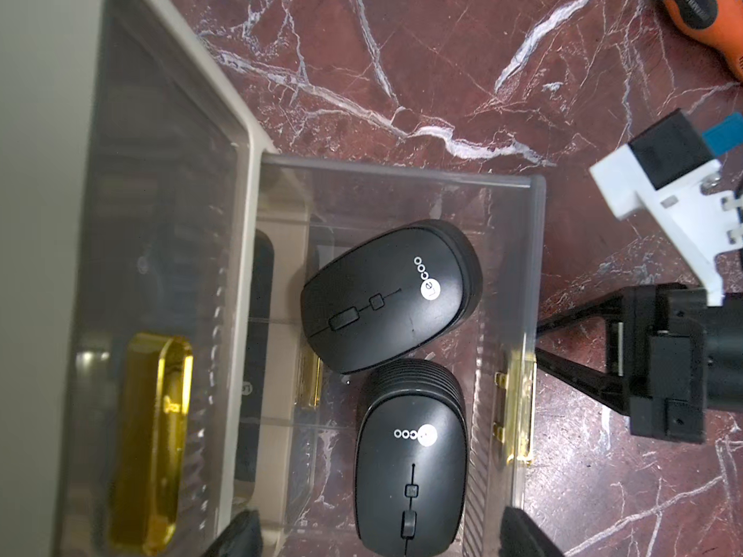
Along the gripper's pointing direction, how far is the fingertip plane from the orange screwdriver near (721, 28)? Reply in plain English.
Moving straight along its axis, the tool tip reaches the level of the orange screwdriver near (721, 28) after 26 centimetres.
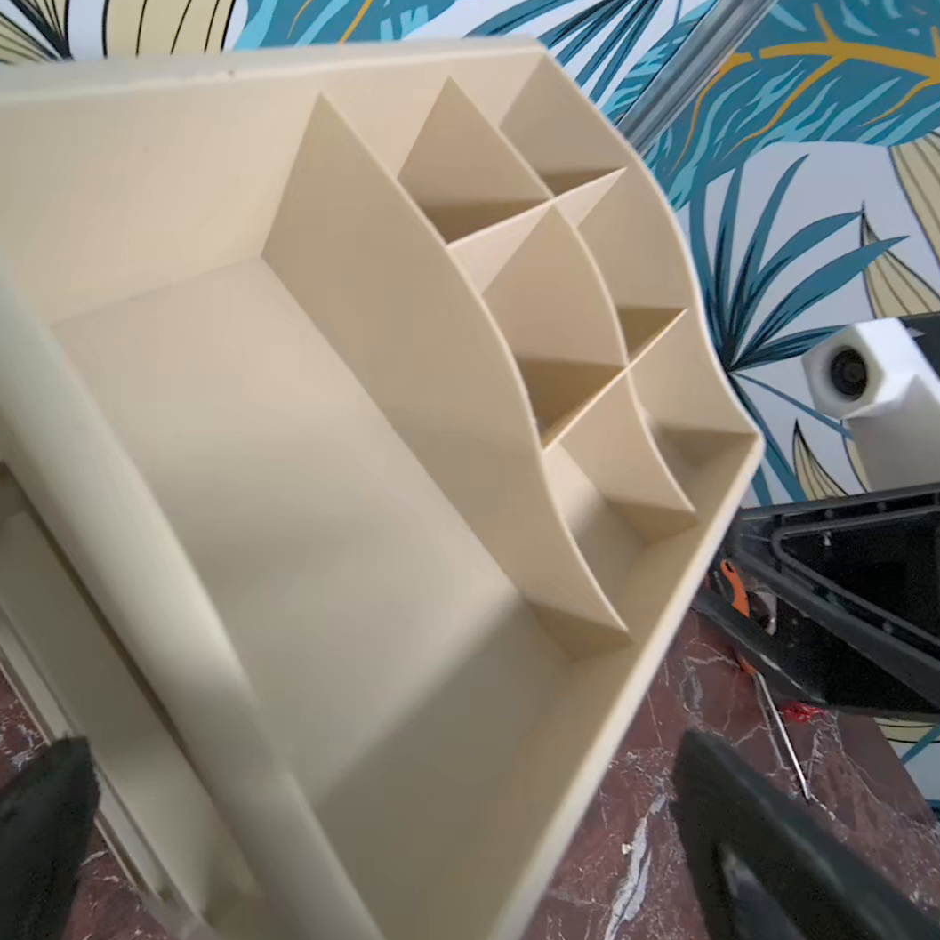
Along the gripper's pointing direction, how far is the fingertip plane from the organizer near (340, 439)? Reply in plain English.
Moving straight along its axis, the tool tip reaches the level of the organizer near (340, 439) after 9 centimetres.
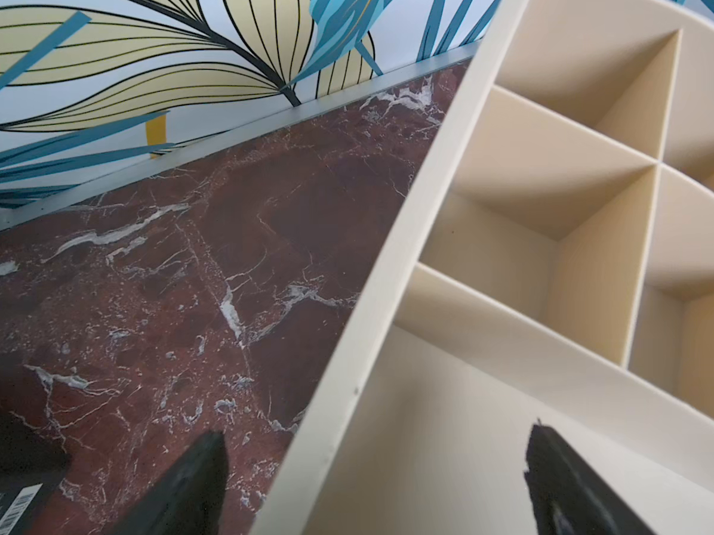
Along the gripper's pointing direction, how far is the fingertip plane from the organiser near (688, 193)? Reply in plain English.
Moving straight along its axis, the tool tip reaches the level of the organiser near (688, 193) after 5 centimetres.
